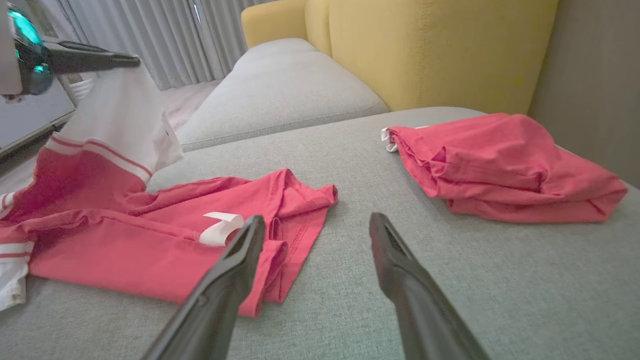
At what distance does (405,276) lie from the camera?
0.244ft

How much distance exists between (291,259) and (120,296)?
138mm

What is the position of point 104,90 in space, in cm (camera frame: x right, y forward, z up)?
(-21.9, 26.1, 9.2)

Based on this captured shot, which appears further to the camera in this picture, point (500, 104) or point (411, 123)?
point (500, 104)

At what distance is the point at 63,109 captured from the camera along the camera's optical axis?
2260mm

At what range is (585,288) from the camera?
0.163 m

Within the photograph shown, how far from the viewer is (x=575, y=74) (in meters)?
0.522

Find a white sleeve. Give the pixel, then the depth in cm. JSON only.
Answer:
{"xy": [121, 110], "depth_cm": 27.5}

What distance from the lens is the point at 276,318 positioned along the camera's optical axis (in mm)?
167

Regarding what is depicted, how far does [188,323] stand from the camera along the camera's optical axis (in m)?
0.058

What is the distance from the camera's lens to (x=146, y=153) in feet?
0.970

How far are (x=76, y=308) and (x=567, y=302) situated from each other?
35.1 centimetres

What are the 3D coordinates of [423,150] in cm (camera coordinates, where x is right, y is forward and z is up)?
(9.7, 25.2, 2.8)

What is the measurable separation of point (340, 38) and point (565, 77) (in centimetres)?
90.1

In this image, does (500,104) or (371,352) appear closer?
(371,352)

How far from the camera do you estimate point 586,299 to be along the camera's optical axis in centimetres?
15.7

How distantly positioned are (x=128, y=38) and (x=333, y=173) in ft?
13.130

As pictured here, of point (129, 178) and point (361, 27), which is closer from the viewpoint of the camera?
point (129, 178)
